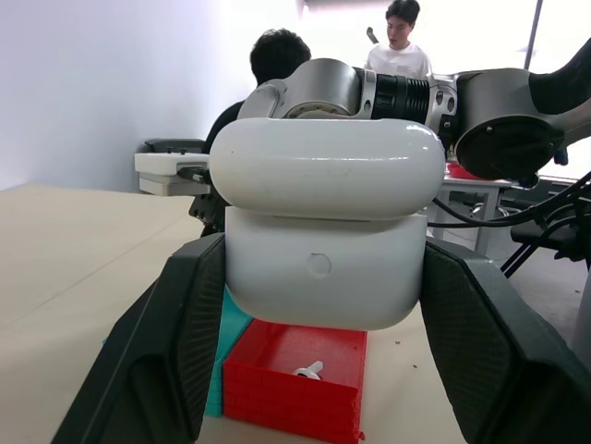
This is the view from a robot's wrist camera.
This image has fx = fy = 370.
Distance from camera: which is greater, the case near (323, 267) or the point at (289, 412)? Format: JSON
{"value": "point at (289, 412)"}
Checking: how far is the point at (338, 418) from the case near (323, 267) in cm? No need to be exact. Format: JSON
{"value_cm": 15}
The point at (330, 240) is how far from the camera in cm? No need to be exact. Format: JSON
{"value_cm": 9}
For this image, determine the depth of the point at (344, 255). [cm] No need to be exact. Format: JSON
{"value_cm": 9}
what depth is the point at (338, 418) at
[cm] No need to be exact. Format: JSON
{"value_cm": 20}
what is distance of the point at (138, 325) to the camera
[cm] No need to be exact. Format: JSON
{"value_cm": 6}
